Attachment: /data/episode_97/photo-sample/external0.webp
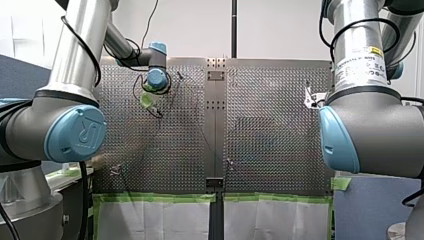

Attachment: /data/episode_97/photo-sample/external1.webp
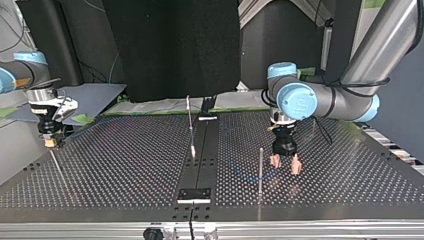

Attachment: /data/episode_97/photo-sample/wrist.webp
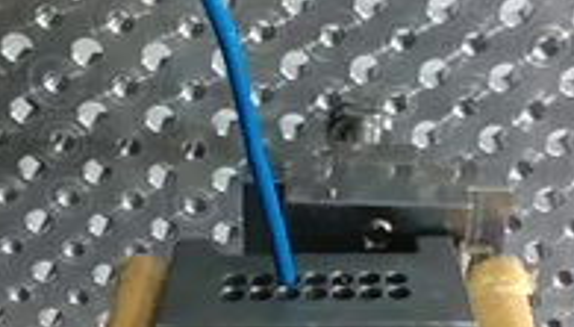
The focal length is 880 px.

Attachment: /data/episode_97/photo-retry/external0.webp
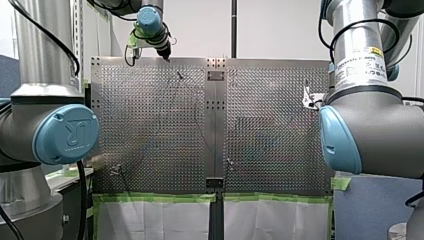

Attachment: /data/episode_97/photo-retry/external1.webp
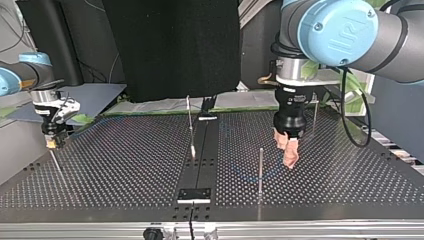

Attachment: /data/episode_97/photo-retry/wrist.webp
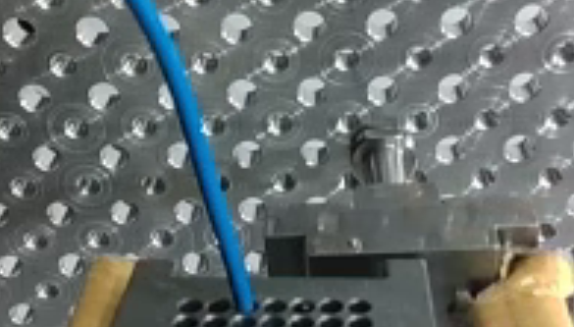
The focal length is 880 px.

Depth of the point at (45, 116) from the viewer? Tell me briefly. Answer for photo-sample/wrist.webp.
Roughly 10.5 in.
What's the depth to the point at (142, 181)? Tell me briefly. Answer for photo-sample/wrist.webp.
The depth is 10.9 in.
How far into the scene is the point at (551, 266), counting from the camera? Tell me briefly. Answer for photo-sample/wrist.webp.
Roughly 11.1 in.
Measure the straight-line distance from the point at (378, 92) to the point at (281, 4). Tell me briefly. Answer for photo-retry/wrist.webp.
That's roughly 1.5 in.
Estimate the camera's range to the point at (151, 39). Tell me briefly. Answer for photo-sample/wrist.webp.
Depth: 10.0 in.
